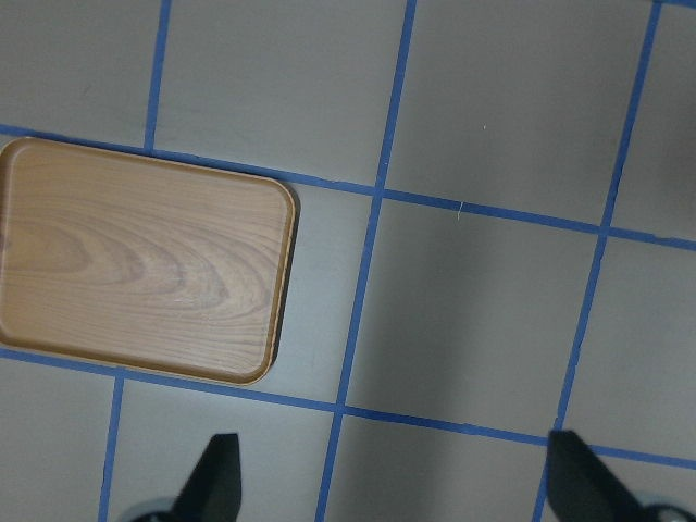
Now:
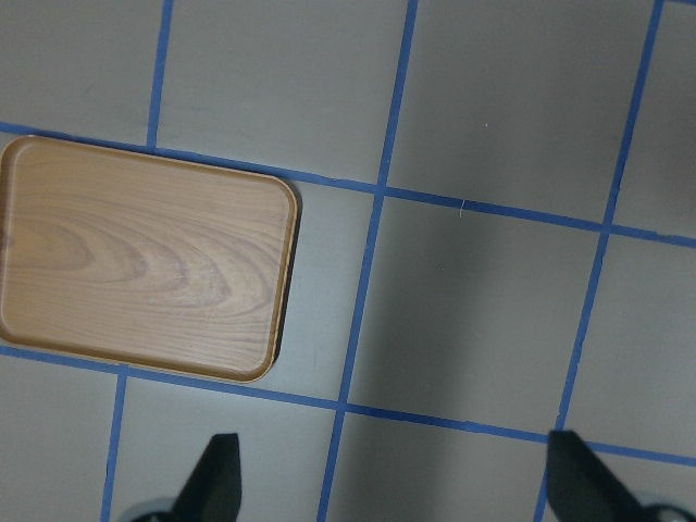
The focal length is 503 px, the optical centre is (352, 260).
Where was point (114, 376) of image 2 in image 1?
[111, 379]
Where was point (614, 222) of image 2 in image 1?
[613, 224]
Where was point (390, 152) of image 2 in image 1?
[388, 154]
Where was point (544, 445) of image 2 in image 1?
[542, 447]
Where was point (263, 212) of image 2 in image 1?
[261, 214]
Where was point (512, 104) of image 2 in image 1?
[510, 106]
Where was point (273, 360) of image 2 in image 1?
[271, 362]
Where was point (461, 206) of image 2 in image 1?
[459, 208]
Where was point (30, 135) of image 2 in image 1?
[28, 137]
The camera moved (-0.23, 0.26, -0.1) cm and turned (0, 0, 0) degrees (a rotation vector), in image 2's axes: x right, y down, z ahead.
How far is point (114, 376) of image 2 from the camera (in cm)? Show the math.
In image 1: (111, 379)
Lens distortion: small
With the camera's turn undone = (111, 379) rotated by (0, 0, 0) degrees = (111, 379)
Shift in x = 111 − 114 = -3 px, too small to triangulate
Depth by eye ≈ 55.0 cm
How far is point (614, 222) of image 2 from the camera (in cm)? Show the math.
In image 1: (613, 224)
Lens distortion: small
With the camera's turn undone = (613, 224) rotated by (0, 0, 0) degrees = (613, 224)
Shift in y = 224 − 222 = 2 px, too small to triangulate
Depth by eye ≈ 53.1 cm
